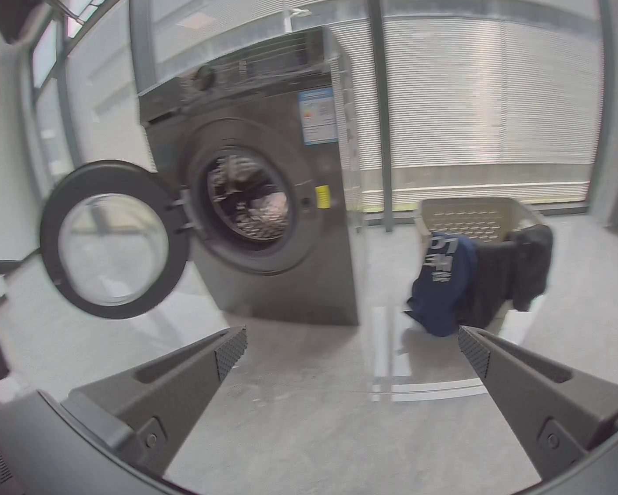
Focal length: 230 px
Give me the range from the camera to the laundry basket located at (474, 216). Roughly is fine. Spell it out. Answer: Sixty-six centimetres
Depth of the black garment located at (507, 272) from the viewer? Roughly is fine. Spell it out. Answer: Forty-six centimetres
From this vantage point, how far off is the navy garment located at (441, 285)? Roughly is fine. Spell it out. Answer: Fifty-two centimetres
is pixel (395, 132) closer than 60 centimetres to the camera
Yes or no? Answer: No
Check whether the distance from the camera to pixel (185, 159) exceeds 29 centimetres. Yes or no? Answer: Yes
Looking at this photo, what's the depth of pixel (492, 56)? Roughly is fine. Spell it out. Answer: Sixty-six centimetres
In three-dimensional space, how far apart are pixel (228, 80) and pixel (492, 56)? Roughly is fine. Spell it out. Answer: One hundred twenty-seven centimetres
